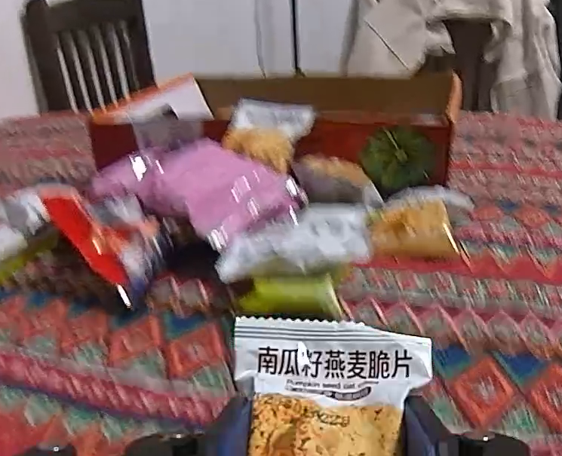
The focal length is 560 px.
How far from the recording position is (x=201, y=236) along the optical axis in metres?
0.348

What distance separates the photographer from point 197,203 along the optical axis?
34.9 centimetres

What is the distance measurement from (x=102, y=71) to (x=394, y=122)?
984mm

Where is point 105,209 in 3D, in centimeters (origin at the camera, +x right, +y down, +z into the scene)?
(-11.1, -1.3, 34.5)

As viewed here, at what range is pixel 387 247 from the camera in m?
0.360

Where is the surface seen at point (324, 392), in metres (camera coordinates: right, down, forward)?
(0.010, 0.040, 0.132)

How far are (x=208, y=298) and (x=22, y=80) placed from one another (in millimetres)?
905

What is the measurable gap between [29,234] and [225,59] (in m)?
1.483

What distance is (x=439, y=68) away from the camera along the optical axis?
4.355ft

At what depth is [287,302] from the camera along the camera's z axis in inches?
11.22

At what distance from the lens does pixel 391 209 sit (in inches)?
15.05

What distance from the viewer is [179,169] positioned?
1.227ft

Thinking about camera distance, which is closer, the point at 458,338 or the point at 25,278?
the point at 458,338

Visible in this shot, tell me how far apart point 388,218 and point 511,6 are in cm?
106.7

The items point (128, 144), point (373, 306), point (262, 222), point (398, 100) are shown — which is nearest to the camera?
point (373, 306)

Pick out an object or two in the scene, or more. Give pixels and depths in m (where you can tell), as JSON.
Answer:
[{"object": "open cardboard box", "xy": [327, 111]}, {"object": "oat-crisp packet", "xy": [327, 413], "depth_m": 0.125}]

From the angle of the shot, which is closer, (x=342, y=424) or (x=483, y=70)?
(x=342, y=424)

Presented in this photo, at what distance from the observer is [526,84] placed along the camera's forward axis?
4.033ft
